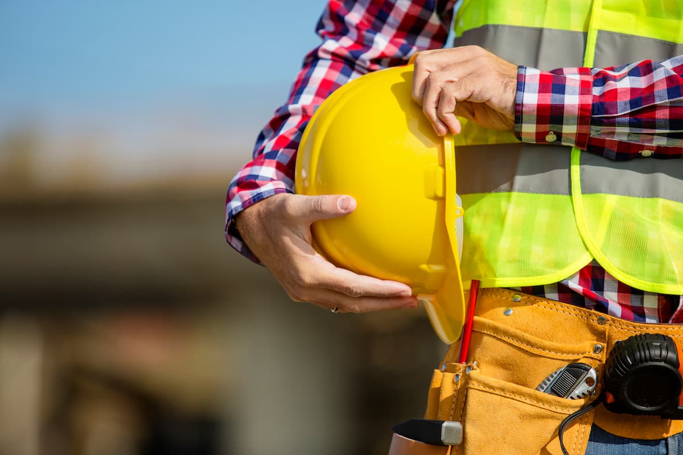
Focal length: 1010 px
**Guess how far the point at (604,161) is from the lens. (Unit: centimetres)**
97.6 centimetres.

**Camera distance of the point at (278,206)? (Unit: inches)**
40.9 inches.

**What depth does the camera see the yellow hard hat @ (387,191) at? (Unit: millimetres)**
985 millimetres.

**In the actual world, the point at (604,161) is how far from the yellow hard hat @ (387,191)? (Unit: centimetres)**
21.1 centimetres.

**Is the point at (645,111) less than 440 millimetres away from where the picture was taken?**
No.

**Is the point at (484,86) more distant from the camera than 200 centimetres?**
No.

